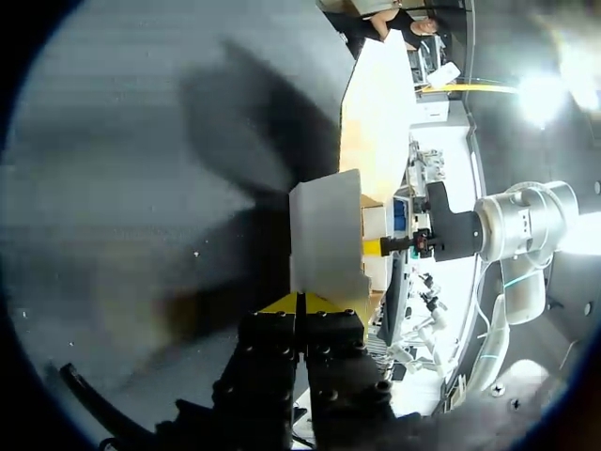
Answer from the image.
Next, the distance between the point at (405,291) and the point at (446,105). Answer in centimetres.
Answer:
Roughly 379 cm in a straight line.
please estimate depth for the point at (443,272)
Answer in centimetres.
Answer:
The camera is 368 cm from the point at (443,272).
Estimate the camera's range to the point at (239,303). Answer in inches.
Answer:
Approximately 4 in.
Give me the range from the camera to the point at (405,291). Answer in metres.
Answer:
Maybe 1.57 m.
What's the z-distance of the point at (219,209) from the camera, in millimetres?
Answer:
Around 99 mm.
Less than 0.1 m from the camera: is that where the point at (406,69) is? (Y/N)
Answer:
N
